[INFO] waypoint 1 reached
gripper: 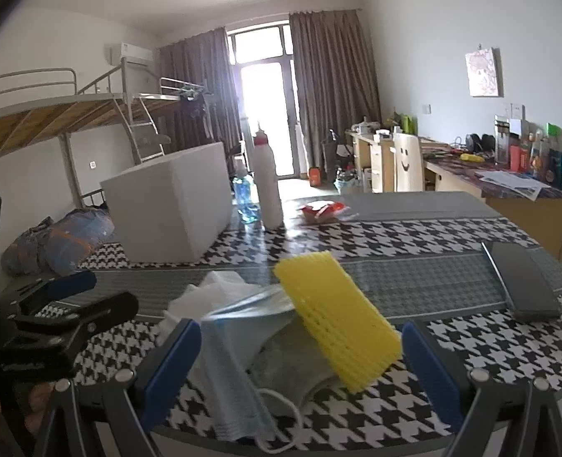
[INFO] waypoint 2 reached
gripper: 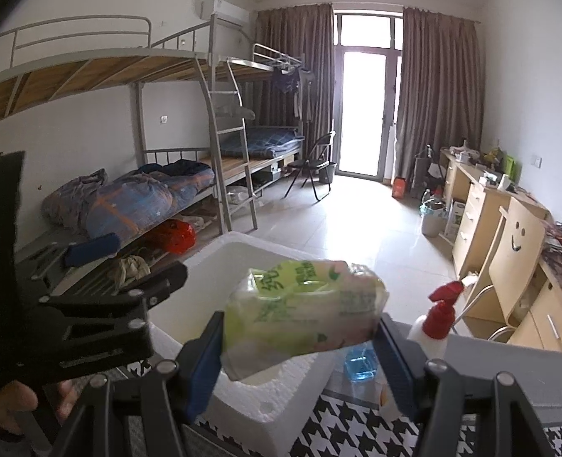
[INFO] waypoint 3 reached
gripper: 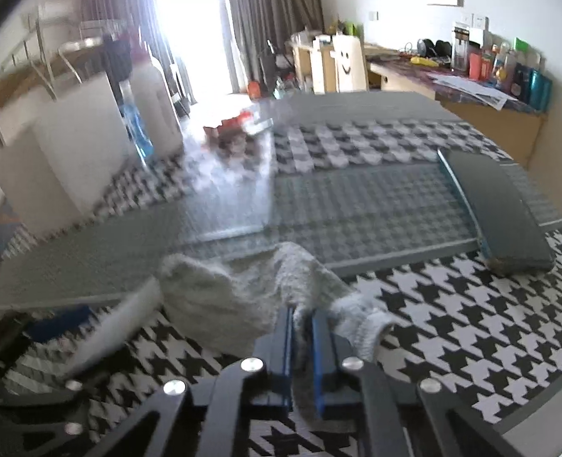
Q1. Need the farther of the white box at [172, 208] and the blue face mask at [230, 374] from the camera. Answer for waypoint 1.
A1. white box

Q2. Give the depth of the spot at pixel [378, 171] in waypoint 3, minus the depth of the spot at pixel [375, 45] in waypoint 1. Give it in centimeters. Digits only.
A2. -252.7

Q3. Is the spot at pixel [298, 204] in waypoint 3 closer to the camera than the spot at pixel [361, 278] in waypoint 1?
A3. Yes.

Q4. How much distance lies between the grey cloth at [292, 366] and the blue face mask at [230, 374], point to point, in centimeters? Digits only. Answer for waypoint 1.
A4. 4.8

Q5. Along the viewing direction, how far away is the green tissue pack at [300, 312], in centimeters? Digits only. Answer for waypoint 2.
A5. 9.2

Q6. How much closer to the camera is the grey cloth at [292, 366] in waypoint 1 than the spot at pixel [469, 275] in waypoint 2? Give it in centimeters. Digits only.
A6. 117.4

